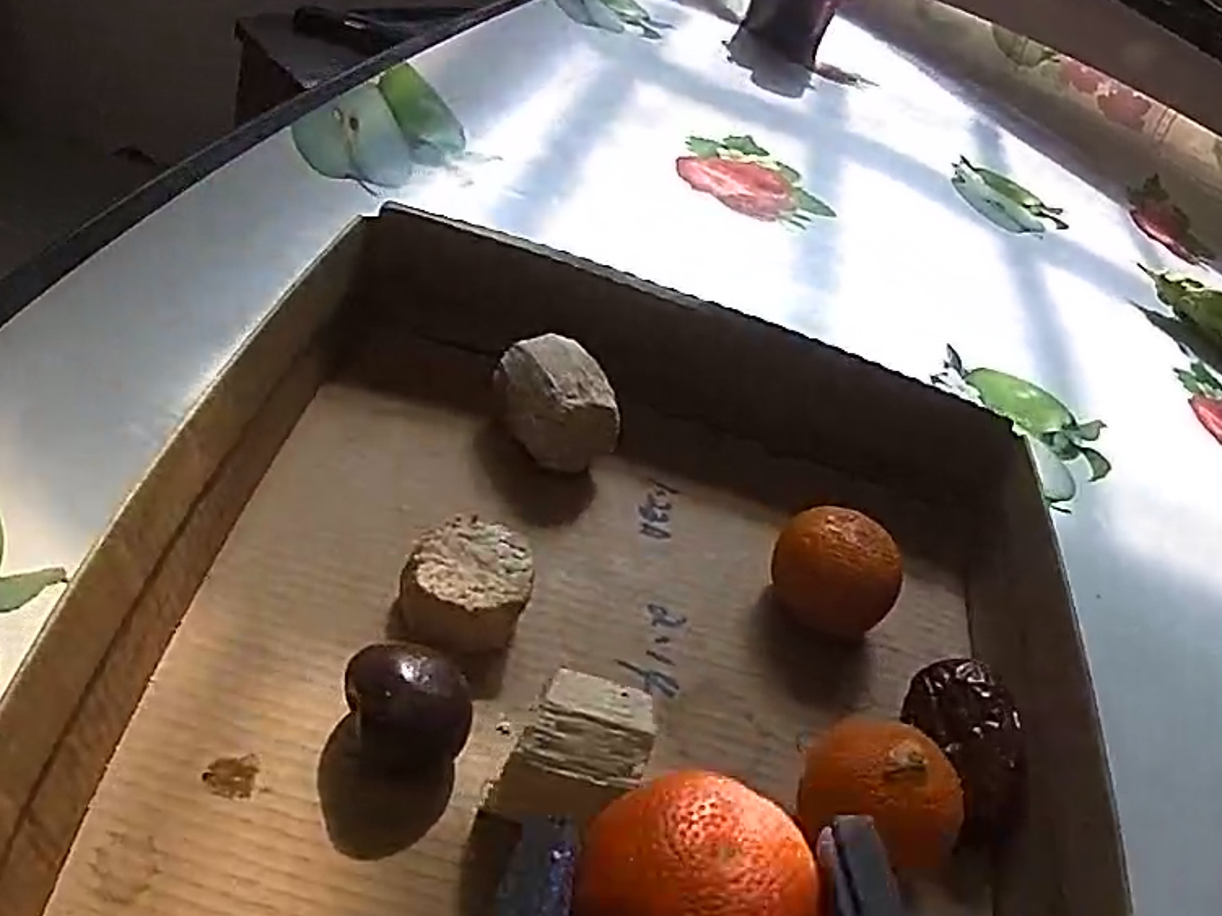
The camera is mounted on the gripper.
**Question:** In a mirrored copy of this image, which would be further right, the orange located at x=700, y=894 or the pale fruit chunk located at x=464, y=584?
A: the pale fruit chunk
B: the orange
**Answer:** A

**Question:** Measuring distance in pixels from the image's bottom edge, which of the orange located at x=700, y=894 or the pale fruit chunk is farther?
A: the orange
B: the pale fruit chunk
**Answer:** B

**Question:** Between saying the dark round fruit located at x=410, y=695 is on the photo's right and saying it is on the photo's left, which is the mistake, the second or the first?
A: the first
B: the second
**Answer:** A

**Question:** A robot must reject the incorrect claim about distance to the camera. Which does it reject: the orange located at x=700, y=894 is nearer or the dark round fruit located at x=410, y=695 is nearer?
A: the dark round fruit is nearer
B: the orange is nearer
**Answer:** A

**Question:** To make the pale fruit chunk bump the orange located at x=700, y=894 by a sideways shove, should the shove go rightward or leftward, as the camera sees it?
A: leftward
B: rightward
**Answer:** B

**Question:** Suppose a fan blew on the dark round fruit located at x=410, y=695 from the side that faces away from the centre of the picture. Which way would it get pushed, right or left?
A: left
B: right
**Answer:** B

